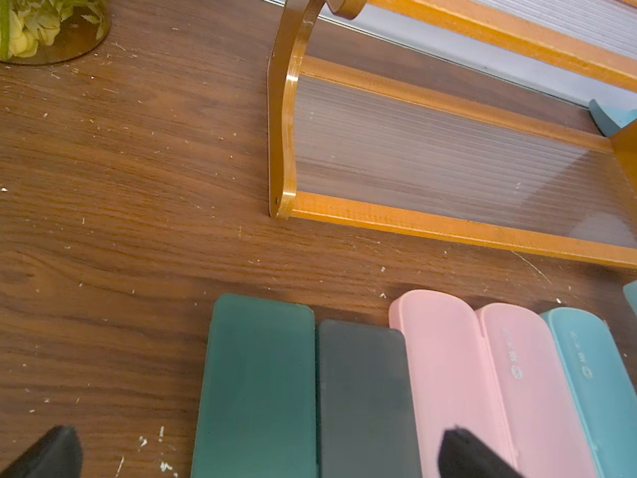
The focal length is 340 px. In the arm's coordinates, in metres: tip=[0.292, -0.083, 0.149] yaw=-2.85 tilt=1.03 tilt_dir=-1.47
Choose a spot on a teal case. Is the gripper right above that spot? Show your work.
Teal case: at (632, 468)
Where the gripper would land: (207, 445)
Offset right in the picture ≈ 0.332 m
Offset up in the picture ≈ -0.015 m
Picture right, in the arm's axes = (cos(yaw), sin(yaw)) = (cos(-2.85), sin(-2.85)) = (-0.958, -0.287)
Picture up, in the arm's axes = (-sin(yaw), cos(yaw)) = (0.287, -0.958)
Move = offset right × picture right + offset up × picture up = 0.332 × (-0.958, -0.287) + (-0.015) × (0.287, -0.958) = (-0.322, -0.081) m
Target = tip + move = (0.292, -0.083) + (-0.322, -0.081) = (-0.030, -0.164) m
Length of the move = √((-0.322)² + (-0.081)²) = 0.332 m
Lined up (within 0.02 m)? 0.332 ≥ 0.02, so no
